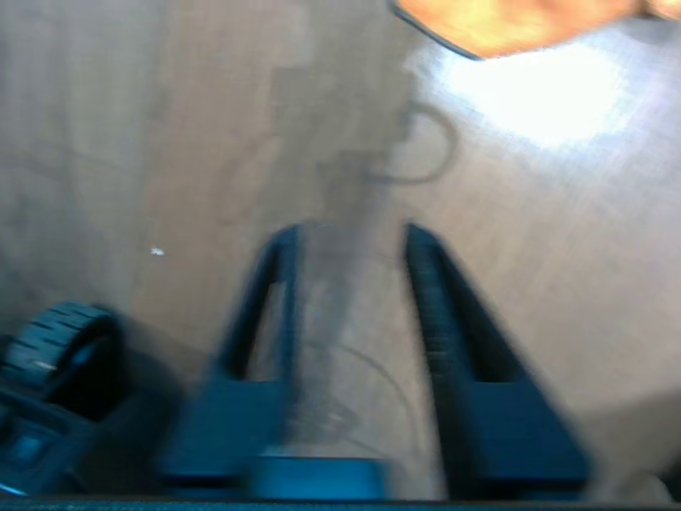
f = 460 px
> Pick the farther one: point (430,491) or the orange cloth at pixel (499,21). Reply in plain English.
When point (430,491) and the orange cloth at pixel (499,21) are compared by camera distance, the farther is point (430,491).
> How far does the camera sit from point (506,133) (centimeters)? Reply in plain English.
Point (506,133) has a depth from the camera of 39.4cm.
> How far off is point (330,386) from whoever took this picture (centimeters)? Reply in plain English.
The picture puts point (330,386) at a depth of 52.8cm.
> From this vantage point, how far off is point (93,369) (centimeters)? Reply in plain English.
From the viewpoint of this photo, point (93,369) is 50.0cm away.
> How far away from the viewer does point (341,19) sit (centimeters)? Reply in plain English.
The estimated depth of point (341,19) from the camera is 38.1cm.
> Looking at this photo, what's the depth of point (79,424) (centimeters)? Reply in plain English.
The picture puts point (79,424) at a depth of 38.7cm.
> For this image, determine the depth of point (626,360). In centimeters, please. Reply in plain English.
Point (626,360) is at a depth of 45.7cm.
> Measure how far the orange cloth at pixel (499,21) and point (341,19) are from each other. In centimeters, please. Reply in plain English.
Taking depth into account, the orange cloth at pixel (499,21) and point (341,19) are 12.6cm apart.
